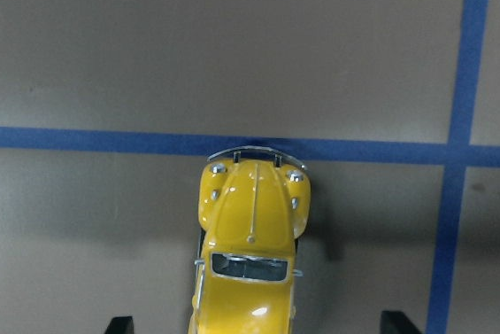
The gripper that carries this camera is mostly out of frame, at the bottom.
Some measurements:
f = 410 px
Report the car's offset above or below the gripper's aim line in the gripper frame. Up by 0.047 m
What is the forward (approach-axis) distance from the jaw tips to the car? 0.009 m
